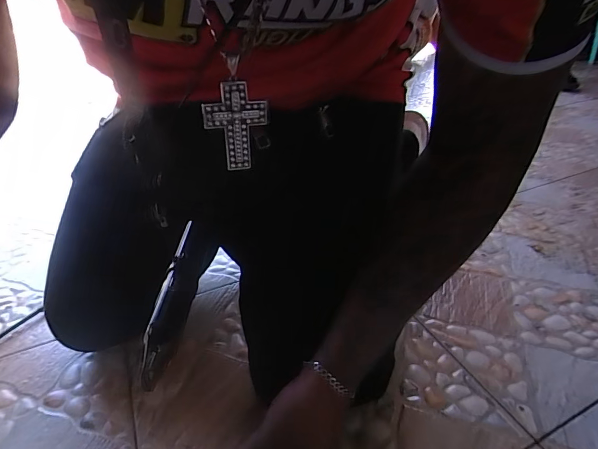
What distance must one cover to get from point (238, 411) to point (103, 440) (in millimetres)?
152

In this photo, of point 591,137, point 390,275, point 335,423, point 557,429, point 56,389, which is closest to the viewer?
point 390,275

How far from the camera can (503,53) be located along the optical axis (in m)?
0.25

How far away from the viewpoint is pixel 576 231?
0.69m

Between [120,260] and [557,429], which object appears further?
[120,260]

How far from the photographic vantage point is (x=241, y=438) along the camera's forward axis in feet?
1.39

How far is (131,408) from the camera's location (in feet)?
1.49

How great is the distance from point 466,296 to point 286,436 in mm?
364

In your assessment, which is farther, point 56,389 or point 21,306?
point 21,306

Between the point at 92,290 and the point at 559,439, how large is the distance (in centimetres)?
57.2

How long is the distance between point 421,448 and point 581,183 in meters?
0.75

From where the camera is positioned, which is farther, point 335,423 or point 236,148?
point 335,423

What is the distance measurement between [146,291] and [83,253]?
0.305 feet

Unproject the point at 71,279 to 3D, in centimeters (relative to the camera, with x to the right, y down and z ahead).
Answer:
(-29.3, 7.1, 48.7)

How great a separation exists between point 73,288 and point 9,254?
34.2cm

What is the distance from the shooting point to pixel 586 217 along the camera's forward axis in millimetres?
716

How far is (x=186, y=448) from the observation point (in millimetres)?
417

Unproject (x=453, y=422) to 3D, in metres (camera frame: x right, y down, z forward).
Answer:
(0.172, 0.220, 0.422)

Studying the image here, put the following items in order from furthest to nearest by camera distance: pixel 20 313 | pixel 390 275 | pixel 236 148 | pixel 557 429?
pixel 20 313, pixel 557 429, pixel 390 275, pixel 236 148

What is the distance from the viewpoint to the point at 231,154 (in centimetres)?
20.4

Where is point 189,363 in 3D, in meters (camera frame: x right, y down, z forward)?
(-0.145, 0.184, 0.503)

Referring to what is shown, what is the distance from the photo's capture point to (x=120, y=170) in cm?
49.3

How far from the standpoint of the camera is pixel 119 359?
0.52m
